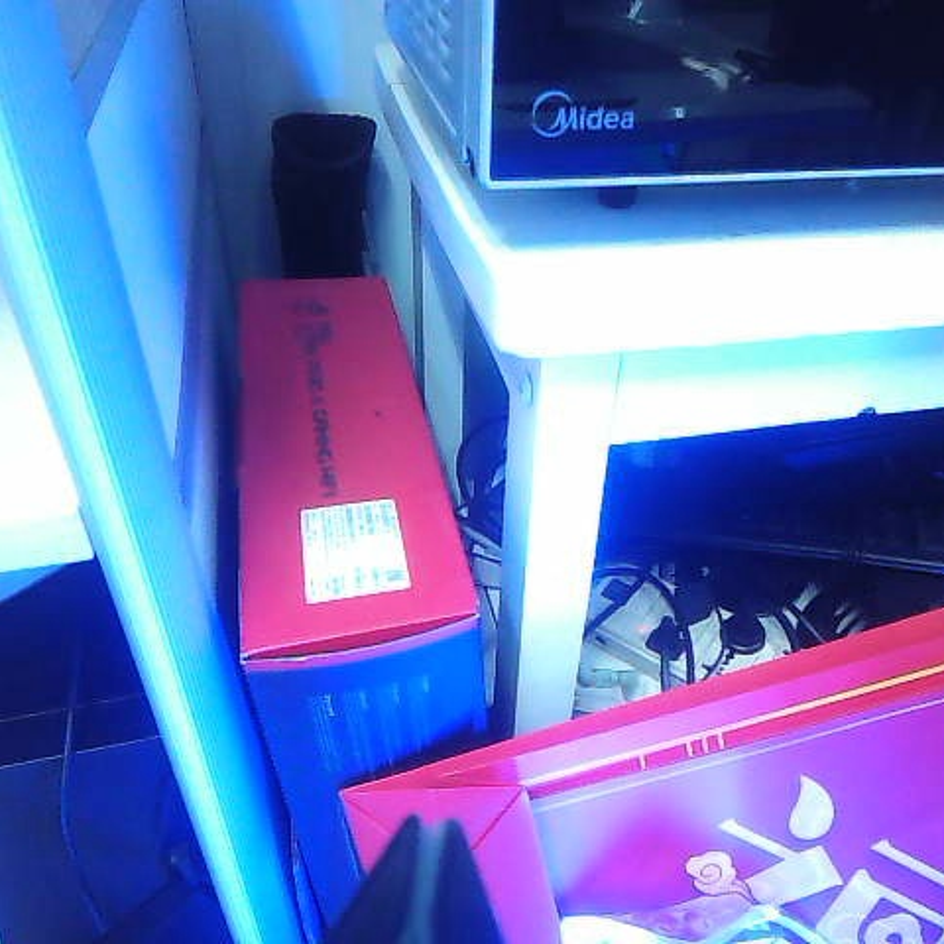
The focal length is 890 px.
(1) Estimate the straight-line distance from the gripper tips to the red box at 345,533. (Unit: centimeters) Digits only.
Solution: 36.6
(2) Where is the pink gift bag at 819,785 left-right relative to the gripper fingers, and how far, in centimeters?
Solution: right by 16.5
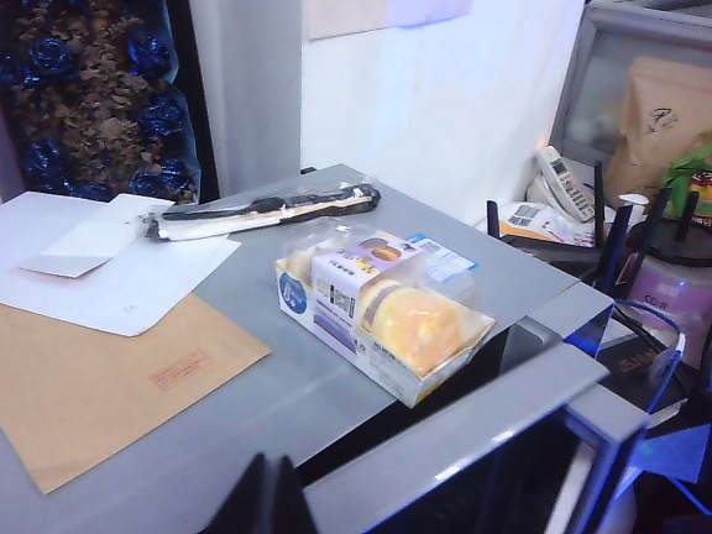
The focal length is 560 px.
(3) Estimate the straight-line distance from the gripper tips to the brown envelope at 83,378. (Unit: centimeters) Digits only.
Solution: 27.3
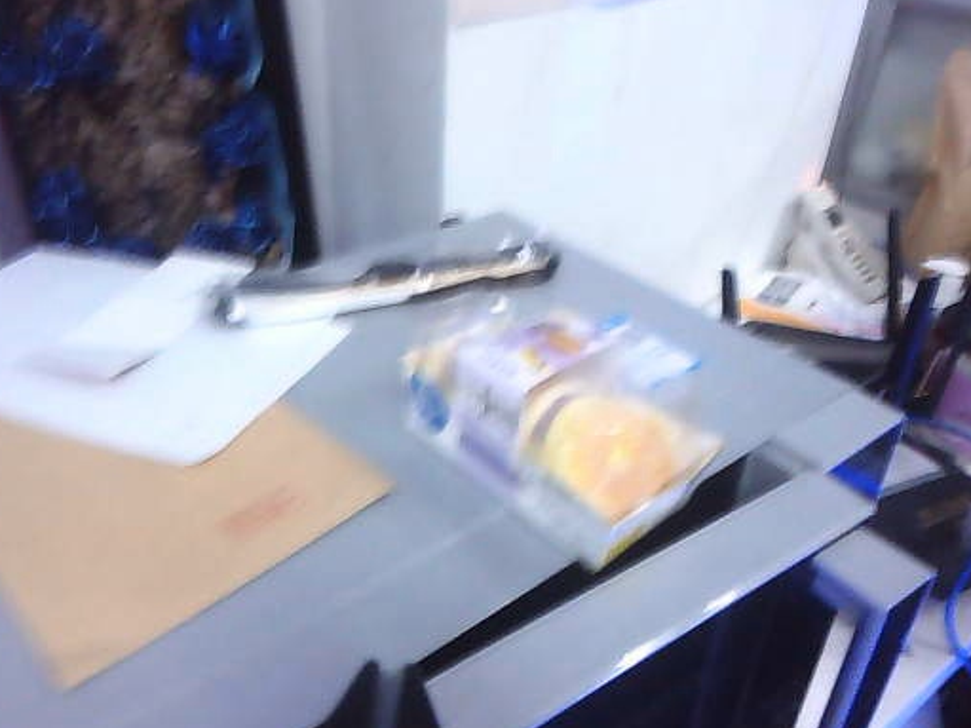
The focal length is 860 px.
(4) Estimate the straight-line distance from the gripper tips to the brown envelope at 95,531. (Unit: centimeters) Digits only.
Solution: 29.2
